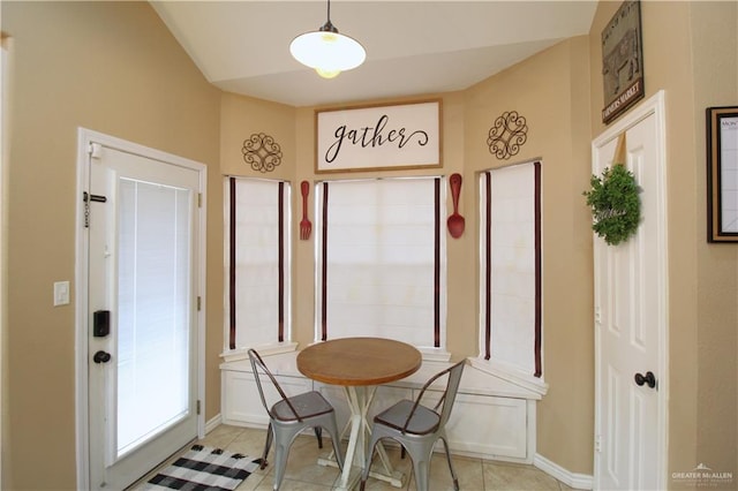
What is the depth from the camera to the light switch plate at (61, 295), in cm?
170.9
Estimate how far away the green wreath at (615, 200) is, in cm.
159.4
